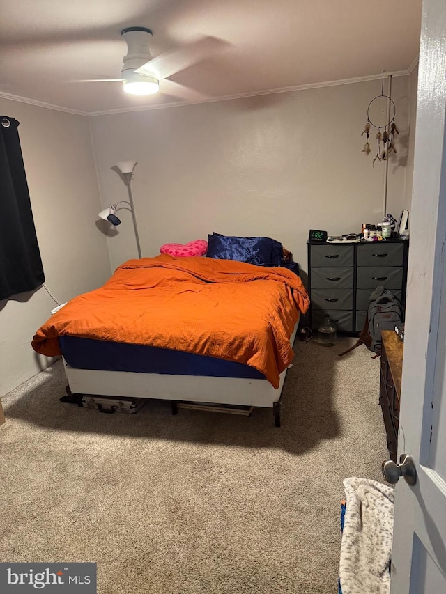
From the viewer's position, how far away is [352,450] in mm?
2193

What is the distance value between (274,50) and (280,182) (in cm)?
142

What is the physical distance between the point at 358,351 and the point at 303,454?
1.49 m

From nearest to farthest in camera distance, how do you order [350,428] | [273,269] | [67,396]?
[350,428] → [67,396] → [273,269]

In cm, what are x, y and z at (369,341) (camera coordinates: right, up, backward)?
(129, -39, -345)

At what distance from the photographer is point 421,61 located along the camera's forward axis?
708 millimetres

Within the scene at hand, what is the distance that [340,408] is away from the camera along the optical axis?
260 cm

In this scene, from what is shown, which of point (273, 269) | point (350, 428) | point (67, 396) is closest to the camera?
point (350, 428)

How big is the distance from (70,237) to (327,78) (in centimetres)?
278

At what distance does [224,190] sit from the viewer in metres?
4.06

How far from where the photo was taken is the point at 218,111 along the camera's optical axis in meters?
3.86

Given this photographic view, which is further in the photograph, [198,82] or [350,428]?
[198,82]

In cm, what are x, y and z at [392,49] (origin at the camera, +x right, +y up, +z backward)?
(117, 171, -271)

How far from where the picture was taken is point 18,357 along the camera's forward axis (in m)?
3.25

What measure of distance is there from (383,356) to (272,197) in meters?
2.18

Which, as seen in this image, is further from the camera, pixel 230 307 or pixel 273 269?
pixel 273 269

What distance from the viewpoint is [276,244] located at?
12.6 feet

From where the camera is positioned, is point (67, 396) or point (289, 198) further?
point (289, 198)

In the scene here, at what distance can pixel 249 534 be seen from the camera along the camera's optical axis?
171 cm

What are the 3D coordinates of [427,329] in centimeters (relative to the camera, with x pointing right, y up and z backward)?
(36, -6, -70)

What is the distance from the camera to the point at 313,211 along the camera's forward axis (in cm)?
388

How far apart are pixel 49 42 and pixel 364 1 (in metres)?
1.69

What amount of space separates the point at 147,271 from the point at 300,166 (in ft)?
5.89
